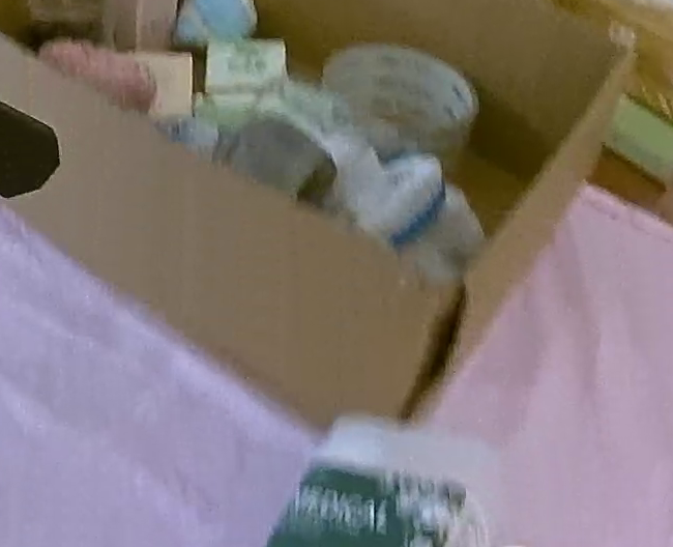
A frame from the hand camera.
Which of the point at (646,409) and the point at (383,75) is the camera farther from?
[1] the point at (646,409)
[2] the point at (383,75)
[2]
Let me know the depth of the point at (145,8).
[1] 406 millimetres
[2] 209 millimetres
[1]
What distance separates the point at (449,478) from the camera?
[1] 707 millimetres
[2] 127 millimetres
[3] 225 millimetres
[4] 399 millimetres
[3]
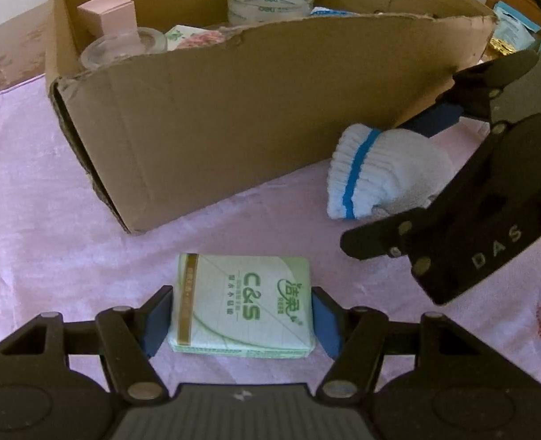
Which of the point at (315,315) and the point at (251,53) is the camera farther from?
[1] the point at (251,53)
[2] the point at (315,315)
[2]
Let me know the depth of the point at (288,359).
[1] 317 millimetres
[2] 146 millimetres
[3] 686 millimetres
[4] 67 millimetres
[2]
What distance separates the point at (319,38) from the camera?
[1] 115 millimetres
[2] 204 millimetres
[3] 361 millimetres
[1]
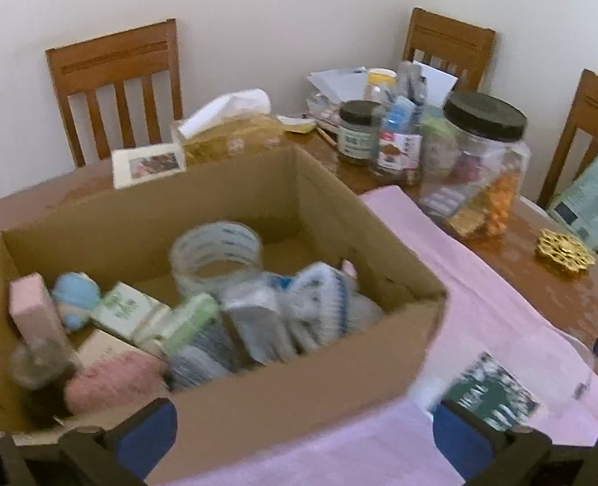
Which of the point at (341,396) and the point at (526,375) is the camera farther from?
[1] the point at (341,396)
[2] the point at (526,375)
[2]
Let me know the depth of the point at (126,134).
[1] 2229 millimetres
[2] 1185 millimetres
[3] 629 millimetres
[4] 4194 millimetres
[2]
What distance separates the point at (68,126) from the camera?
[1] 1074 millimetres
[2] 694 millimetres
[1]
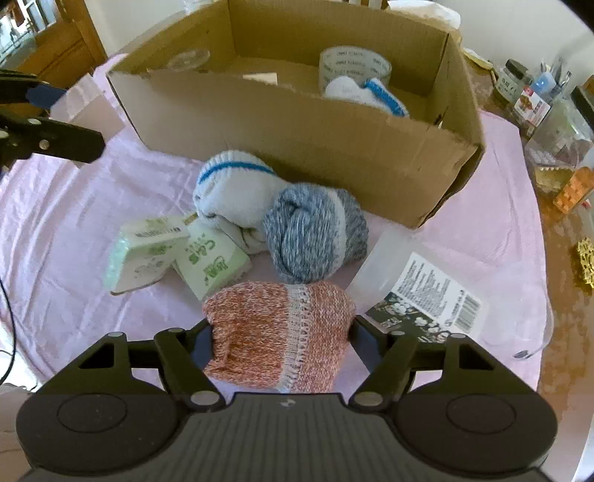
Which of the point at (213,175) and the point at (135,273) is the camera farther from?
[1] the point at (213,175)
[2] the point at (135,273)
[1]
Let me know the depth of the point at (298,455).
[1] 39 millimetres
[2] 82 millimetres
[1]
What distance separates the point at (257,199) from the camera?
[1] 697 millimetres
[2] 171 millimetres
[3] 273 millimetres
[4] 436 millimetres
[2]
